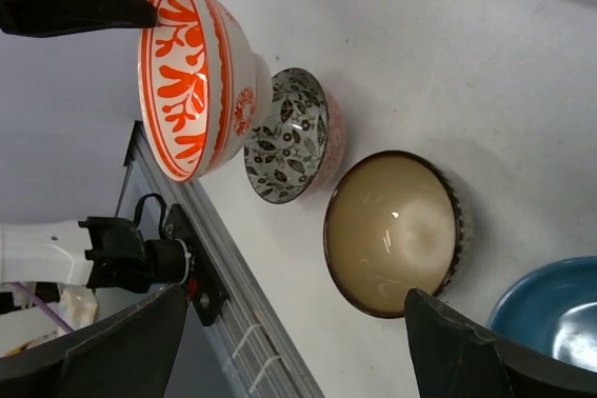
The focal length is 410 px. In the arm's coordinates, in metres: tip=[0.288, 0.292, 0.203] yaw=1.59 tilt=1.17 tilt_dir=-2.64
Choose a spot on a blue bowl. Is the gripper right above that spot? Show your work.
Blue bowl: at (577, 310)
Where the gripper would land: (505, 291)
Gap right in the picture ≈ 0.045 m
Gap up in the picture ≈ -0.010 m
Picture right, in the arm's axes = (cos(yaw), sin(yaw)) = (cos(1.59), sin(1.59)) = (-0.019, 1.000)
Picture up, in the arm's axes = (-sin(yaw), cos(yaw)) = (-1.000, -0.019)
Move = gap right × picture right + gap up × picture up = 0.045 × (-0.019, 1.000) + (-0.010) × (-1.000, -0.019) = (0.009, 0.045) m
Target = tip + move = (0.288, 0.292) + (0.009, 0.045) = (0.297, 0.337) m
Length of the move = √(0.009² + 0.045²) = 0.046 m
Lined up (within 0.02 m)? 0.046 ≥ 0.02, so no
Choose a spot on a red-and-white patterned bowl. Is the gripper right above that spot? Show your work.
Red-and-white patterned bowl: at (217, 88)
Where the gripper would land: (505, 291)
Gap right in the picture ≈ -0.068 m
Gap up in the picture ≈ 0.102 m
Picture right, in the arm's axes = (cos(yaw), sin(yaw)) = (cos(1.59), sin(1.59)) = (-0.019, 1.000)
Picture up, in the arm's axes = (-sin(yaw), cos(yaw)) = (-1.000, -0.019)
Move = gap right × picture right + gap up × picture up = -0.068 × (-0.019, 1.000) + 0.102 × (-1.000, -0.019) = (-0.101, -0.070) m
Target = tip + move = (0.288, 0.292) + (-0.101, -0.070) = (0.187, 0.222) m
Length of the move = √((-0.101)² + (-0.070)²) = 0.123 m
Lined up (within 0.02 m)? 0.123 ≥ 0.02, so no
